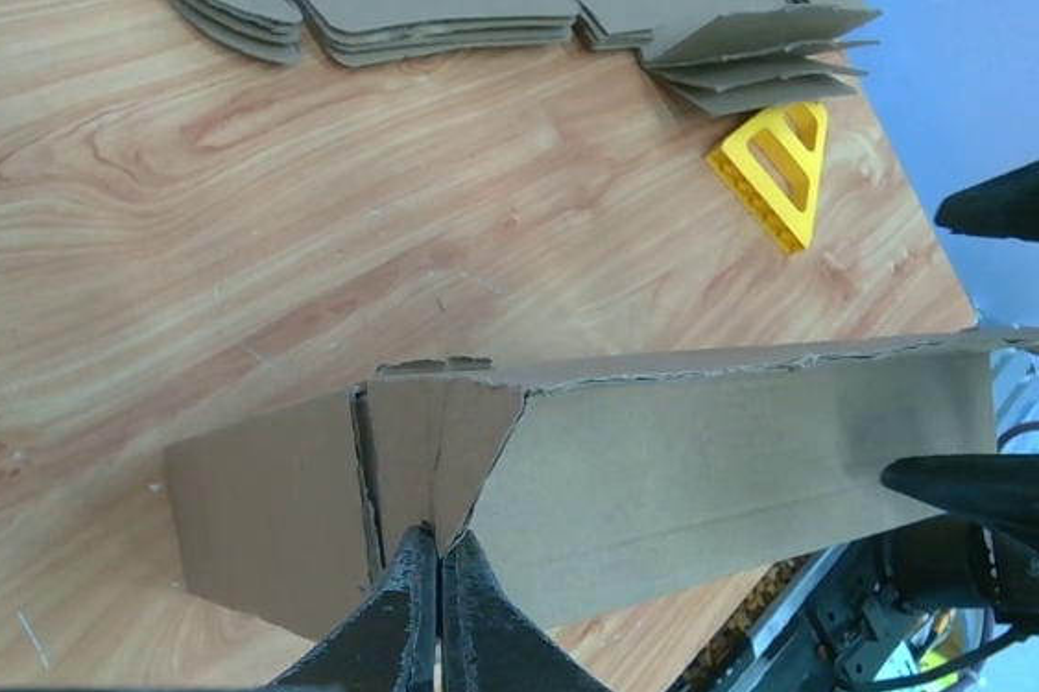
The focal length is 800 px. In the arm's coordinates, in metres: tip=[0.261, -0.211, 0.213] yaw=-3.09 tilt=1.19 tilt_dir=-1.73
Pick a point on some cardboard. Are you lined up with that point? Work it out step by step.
Cardboard: at (643, 473)
Spot straight below the gripper: (319, 570)
Offset right in the picture ≈ 0.065 m
Offset up in the picture ≈ 0.024 m
Picture right, in the arm's axes = (cos(yaw), sin(yaw)) = (cos(-3.09), sin(-3.09)) = (-0.999, -0.052)
Picture up, in the arm's axes = (-sin(yaw), cos(yaw)) = (0.052, -0.999)
Move = offset right × picture right + offset up × picture up = 0.065 × (-0.999, -0.052) + 0.024 × (0.052, -0.999) = (-0.064, -0.027) m
Target = tip + move = (0.261, -0.211) + (-0.064, -0.027) = (0.197, -0.238) m
Distance to move = √((-0.064)² + (-0.027)²) = 0.069 m
Lined up (within 0.02 m)? 0.069 ≥ 0.02, so no
